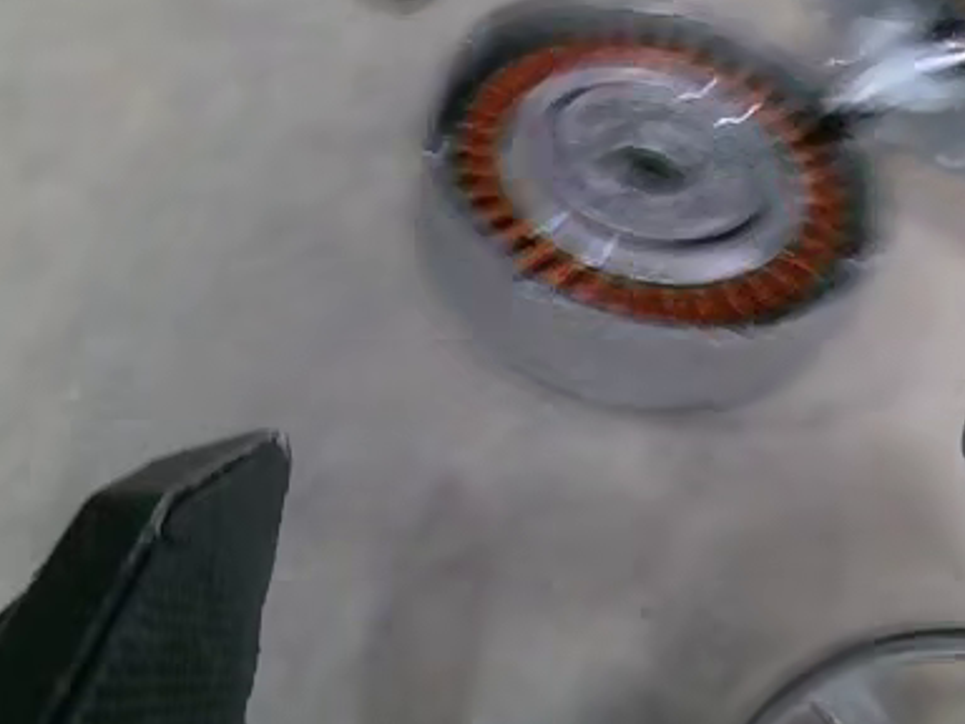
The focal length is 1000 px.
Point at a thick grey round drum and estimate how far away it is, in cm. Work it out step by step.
Position in the image: (644, 197)
Opposite edges: (437, 114), (838, 301)
Size in pixels = sqrt((838 - 437)^2 + (301 - 114)^2) = 442 px
Real size ≈ 8.0 cm
Depth = focal length * real size / size in pixels = 1000 * 8.0 / 442 = 18.1 cm
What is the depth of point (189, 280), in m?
0.177
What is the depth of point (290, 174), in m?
0.195
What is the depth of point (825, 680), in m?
0.154
